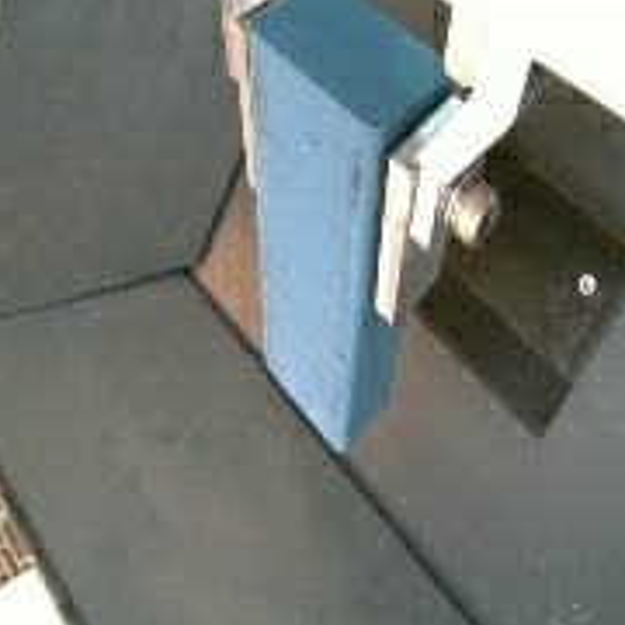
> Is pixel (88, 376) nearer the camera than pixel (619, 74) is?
No.
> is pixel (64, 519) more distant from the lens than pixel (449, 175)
Yes.
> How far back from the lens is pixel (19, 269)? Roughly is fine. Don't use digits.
Forty-nine centimetres.
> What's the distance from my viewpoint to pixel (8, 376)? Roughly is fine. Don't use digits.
Forty-seven centimetres.
